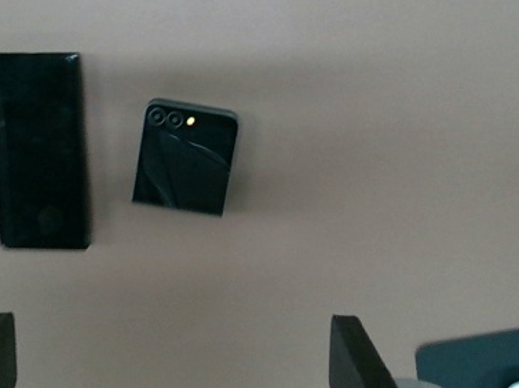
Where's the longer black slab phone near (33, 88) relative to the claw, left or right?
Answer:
Left
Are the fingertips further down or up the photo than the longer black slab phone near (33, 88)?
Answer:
Down
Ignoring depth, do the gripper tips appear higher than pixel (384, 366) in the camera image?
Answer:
Yes
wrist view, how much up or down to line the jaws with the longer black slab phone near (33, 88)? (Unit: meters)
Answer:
0.07 metres up
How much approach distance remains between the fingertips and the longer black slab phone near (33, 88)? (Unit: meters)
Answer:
0.24 metres
